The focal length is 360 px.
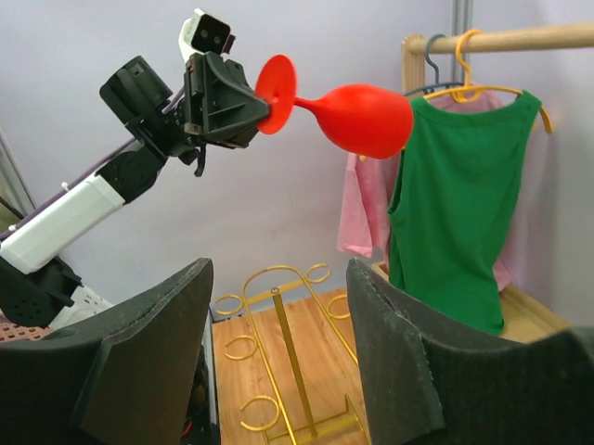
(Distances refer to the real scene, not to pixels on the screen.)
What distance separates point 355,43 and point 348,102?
49.2 cm

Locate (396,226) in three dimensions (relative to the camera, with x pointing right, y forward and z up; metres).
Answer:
(0.188, 0.663, -0.012)

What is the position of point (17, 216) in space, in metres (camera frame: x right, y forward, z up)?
(-0.575, 0.741, 0.008)

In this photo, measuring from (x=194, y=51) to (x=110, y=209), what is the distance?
8.80 inches

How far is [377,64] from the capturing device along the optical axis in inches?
32.21

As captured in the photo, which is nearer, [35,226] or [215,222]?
[35,226]

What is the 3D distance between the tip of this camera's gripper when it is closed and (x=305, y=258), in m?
0.832

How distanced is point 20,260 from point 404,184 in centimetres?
57.4

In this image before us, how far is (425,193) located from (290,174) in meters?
0.338

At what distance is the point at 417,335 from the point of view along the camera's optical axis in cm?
7.3

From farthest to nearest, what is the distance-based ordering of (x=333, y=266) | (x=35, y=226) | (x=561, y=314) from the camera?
(x=333, y=266)
(x=561, y=314)
(x=35, y=226)

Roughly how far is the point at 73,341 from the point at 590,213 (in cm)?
81.7

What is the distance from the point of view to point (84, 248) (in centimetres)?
82.5

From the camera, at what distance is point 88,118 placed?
0.724 meters

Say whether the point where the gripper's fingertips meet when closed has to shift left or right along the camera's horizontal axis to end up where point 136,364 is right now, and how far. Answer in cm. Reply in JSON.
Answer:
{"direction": "left", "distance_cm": 2.8}

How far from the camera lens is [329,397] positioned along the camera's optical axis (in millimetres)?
671

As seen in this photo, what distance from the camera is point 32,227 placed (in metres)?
0.441

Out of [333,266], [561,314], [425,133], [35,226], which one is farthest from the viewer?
[333,266]

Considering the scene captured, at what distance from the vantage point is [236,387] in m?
0.718

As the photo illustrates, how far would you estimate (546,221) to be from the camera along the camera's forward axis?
0.739m

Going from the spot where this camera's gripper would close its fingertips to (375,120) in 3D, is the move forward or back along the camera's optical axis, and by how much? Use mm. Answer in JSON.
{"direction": "forward", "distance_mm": 238}

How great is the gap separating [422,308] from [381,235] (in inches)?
25.49

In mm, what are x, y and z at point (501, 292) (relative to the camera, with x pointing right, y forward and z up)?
(474, 819, -166)

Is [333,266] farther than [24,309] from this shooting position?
Yes

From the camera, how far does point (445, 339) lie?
6.8 centimetres

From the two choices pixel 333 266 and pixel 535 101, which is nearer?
pixel 535 101

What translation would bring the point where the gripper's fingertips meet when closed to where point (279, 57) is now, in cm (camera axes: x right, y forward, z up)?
(-0.7, 18.6, 17.2)
